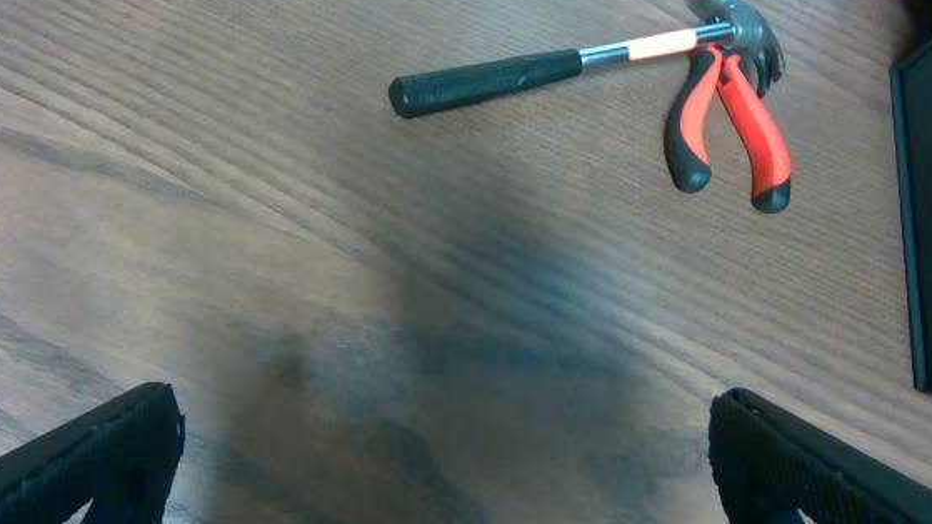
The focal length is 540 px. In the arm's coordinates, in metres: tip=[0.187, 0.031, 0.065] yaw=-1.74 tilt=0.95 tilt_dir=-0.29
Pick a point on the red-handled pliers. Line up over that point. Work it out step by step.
Red-handled pliers: pixel (716, 72)
Spot straight below the gripper: (399, 454)
Gap right in the image ≈ 0.134 m
Gap up in the image ≈ 0.162 m
Image right, in the arm's axes = (cos(yaw), sin(yaw)) = (cos(-1.74), sin(-1.74)) = (-0.168, -0.986)
Image up, in the arm's axes = (-sin(yaw), cos(yaw)) = (0.986, -0.168)
Move = gap right × image right + gap up × image up = 0.134 × (-0.168, -0.986) + 0.162 × (0.986, -0.168) = (0.137, -0.159) m
Goal = tip + move = (0.187, 0.031) + (0.137, -0.159) = (0.324, -0.128) m
Length of the move = √(0.137² + (-0.159)²) = 0.210 m
Already lined up (within 0.02 m)? 0.210 ≥ 0.02, so no
